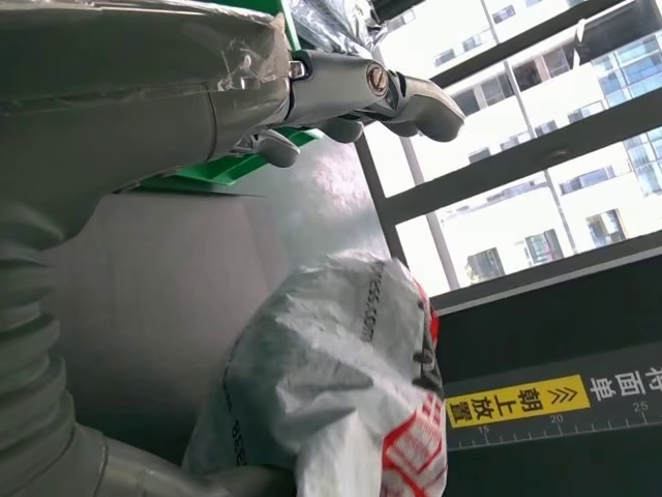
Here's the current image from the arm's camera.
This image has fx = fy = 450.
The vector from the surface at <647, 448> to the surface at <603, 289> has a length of 98 millimetres.
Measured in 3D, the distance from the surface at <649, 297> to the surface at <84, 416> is 314 millimetres.
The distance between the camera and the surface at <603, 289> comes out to 266 millimetres.
